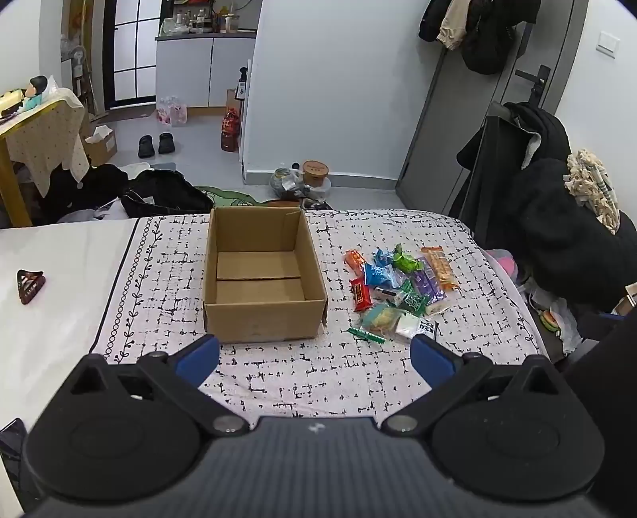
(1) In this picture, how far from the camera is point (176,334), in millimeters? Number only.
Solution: 389
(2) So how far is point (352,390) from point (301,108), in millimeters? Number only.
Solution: 1365
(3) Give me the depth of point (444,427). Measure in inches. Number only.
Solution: 2
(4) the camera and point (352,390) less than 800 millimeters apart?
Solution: Yes.
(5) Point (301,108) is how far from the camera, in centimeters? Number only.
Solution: 134
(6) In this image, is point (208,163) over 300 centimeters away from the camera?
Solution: No.
